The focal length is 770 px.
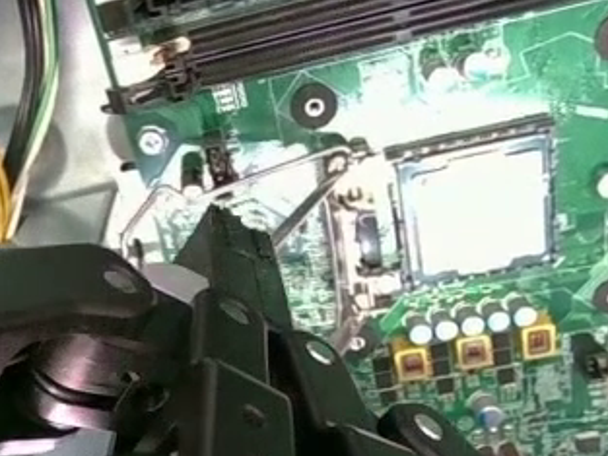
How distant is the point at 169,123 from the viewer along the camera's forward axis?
8.04 inches

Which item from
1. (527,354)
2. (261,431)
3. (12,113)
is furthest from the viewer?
(527,354)

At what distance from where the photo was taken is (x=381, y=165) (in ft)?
0.70

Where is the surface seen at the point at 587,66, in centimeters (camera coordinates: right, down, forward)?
(6.9, -3.9, 20.9)

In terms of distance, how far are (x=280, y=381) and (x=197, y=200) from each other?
102 mm

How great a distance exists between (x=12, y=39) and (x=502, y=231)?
5.57 inches

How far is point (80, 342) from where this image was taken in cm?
10.2

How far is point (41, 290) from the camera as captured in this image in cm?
9.6

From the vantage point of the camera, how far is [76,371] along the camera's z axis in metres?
0.10

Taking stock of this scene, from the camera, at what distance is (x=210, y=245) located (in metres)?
0.15

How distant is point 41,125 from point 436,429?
0.13 metres

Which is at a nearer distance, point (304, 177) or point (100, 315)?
point (100, 315)

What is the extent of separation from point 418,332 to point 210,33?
10.4cm

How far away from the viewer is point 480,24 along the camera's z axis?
0.20 m

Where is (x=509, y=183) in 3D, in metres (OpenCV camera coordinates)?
(0.053, -0.011, 0.216)

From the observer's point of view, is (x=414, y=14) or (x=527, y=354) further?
(x=527, y=354)

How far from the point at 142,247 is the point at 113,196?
0.056 ft

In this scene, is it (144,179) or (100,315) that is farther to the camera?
(144,179)

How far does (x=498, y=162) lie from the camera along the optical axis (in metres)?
0.21

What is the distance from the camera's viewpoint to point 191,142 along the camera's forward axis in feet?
0.68

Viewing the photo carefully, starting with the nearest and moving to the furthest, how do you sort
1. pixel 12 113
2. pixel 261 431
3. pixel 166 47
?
pixel 261 431 < pixel 166 47 < pixel 12 113

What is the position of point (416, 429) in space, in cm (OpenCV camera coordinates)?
(1.7, 3.1, 11.8)

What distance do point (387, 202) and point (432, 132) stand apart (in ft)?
0.07
